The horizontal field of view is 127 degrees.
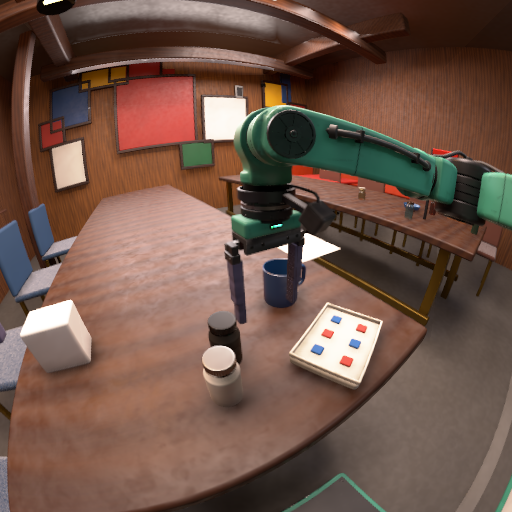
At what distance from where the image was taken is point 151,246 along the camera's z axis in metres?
0.937

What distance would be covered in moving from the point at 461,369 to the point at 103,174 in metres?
4.943

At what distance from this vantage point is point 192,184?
406.1 centimetres

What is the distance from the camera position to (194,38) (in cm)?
241.4

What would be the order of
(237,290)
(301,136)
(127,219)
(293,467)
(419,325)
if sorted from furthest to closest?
(127,219) > (293,467) > (419,325) > (237,290) > (301,136)

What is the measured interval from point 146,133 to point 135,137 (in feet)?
0.651

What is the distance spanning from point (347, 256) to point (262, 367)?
2281 millimetres

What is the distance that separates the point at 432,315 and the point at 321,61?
4.961 meters

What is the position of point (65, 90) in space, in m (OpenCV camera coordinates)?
(-3.057, -2.656, 2.094)

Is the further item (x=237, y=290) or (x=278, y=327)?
(x=278, y=327)

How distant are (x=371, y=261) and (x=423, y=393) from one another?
63.83 inches

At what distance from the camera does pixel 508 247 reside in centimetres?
185.0

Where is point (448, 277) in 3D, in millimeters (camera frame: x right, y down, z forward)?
(1691, 189, 1527)

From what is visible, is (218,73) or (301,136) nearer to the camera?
(301,136)

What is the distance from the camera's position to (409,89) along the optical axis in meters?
2.479

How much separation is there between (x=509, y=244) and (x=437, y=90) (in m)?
2.516

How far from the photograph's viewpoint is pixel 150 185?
3.659 meters

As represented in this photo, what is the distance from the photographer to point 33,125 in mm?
2065

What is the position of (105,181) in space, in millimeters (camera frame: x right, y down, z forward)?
(-2555, -1265, 3200)

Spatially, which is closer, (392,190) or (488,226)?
(488,226)

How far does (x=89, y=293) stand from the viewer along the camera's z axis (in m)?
0.607

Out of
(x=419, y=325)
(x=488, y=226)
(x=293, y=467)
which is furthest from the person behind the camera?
(x=488, y=226)

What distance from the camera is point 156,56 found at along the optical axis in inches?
87.40
